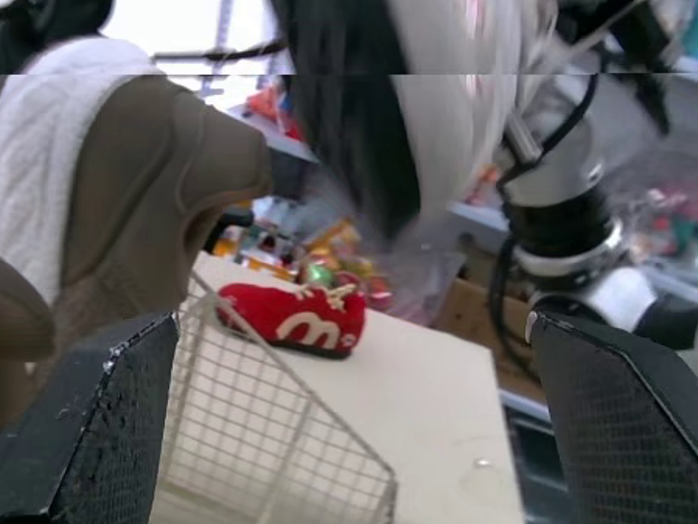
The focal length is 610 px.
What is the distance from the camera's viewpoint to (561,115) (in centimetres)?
32.0

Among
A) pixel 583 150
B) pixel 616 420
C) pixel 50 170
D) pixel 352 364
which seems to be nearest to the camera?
pixel 616 420

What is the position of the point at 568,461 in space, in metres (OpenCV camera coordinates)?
(0.033, 0.030, 0.093)

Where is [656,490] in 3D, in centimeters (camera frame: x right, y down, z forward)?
(3.4, 2.6, 7.0)

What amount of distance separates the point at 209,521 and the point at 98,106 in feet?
0.951

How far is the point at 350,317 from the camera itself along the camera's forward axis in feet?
2.166

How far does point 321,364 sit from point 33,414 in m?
0.595

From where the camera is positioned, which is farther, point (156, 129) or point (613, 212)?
point (613, 212)

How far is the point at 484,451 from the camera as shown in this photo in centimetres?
60.6

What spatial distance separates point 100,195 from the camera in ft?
0.794

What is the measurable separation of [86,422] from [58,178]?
0.678 feet

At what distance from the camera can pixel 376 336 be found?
0.748m

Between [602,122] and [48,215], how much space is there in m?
0.273

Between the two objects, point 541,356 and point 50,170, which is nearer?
point 541,356

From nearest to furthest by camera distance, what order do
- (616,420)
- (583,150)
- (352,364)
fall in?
(616,420)
(583,150)
(352,364)

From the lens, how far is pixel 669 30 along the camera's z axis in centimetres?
24.9

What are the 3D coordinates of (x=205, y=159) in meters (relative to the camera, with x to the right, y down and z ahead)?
(-0.058, -0.042, 0.247)

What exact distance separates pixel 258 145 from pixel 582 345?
0.195 metres

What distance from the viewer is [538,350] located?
107 mm

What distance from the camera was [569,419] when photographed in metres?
0.093

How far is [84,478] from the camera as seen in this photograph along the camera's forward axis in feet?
0.196

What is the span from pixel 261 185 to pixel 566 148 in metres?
0.170
